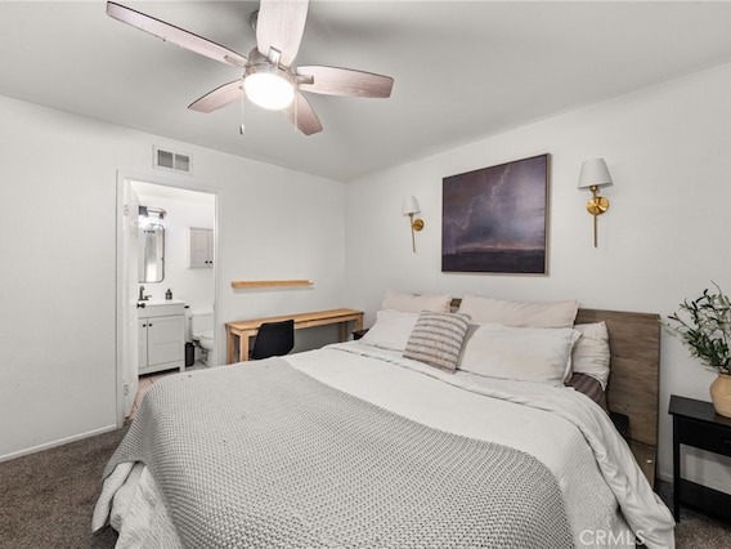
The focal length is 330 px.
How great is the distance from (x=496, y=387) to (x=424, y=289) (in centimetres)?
159

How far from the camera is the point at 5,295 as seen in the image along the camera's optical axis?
223 centimetres

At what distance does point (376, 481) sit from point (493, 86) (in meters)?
2.21

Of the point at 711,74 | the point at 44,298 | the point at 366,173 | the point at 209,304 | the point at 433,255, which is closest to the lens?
the point at 711,74

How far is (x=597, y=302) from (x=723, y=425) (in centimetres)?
88

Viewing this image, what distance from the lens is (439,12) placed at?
1.44 metres

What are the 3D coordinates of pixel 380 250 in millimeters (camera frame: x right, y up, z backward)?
(171, 275, -3764)

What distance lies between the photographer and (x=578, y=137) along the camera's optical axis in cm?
231

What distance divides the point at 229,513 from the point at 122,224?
262 centimetres

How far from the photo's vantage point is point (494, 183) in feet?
8.93

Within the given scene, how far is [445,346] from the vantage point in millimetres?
2131

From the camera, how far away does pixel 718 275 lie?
179cm

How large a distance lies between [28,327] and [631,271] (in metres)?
4.08

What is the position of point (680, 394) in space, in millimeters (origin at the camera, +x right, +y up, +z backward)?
(1854, -708, -1906)

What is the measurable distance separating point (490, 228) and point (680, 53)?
1430mm

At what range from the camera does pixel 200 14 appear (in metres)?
1.47

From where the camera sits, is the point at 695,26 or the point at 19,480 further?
the point at 19,480

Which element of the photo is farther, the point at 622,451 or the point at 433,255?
the point at 433,255

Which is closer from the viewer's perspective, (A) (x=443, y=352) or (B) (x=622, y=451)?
(B) (x=622, y=451)

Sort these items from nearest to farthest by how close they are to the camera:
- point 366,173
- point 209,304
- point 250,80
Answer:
point 250,80 < point 366,173 < point 209,304

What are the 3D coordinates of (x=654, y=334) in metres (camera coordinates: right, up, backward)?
(1.73, -0.36, -1.94)

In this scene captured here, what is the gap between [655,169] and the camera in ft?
6.54

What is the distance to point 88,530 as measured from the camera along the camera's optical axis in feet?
5.33
